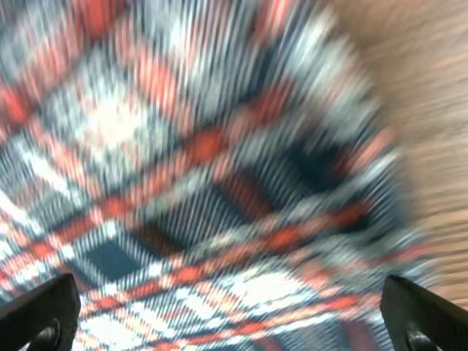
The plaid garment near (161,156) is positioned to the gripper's left.
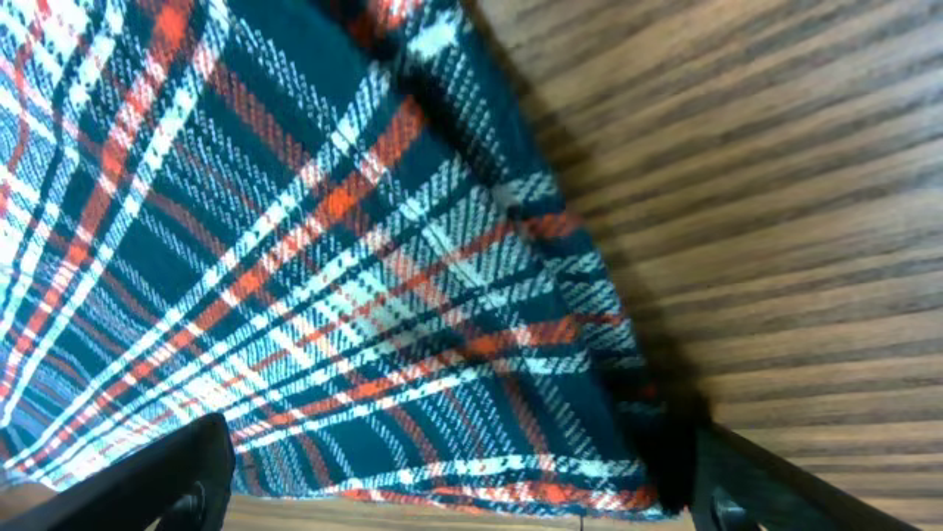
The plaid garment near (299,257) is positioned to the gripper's left.
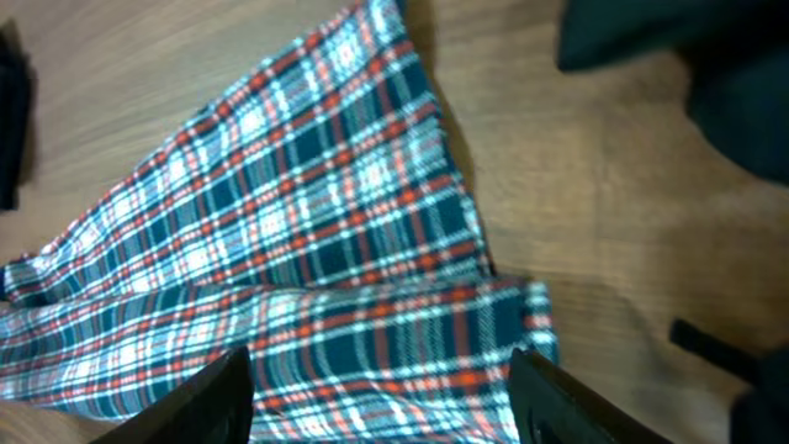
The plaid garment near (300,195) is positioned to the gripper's left.
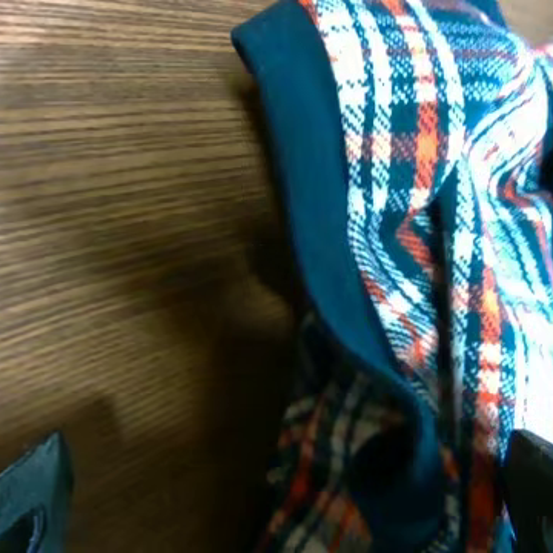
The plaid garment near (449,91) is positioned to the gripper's right.
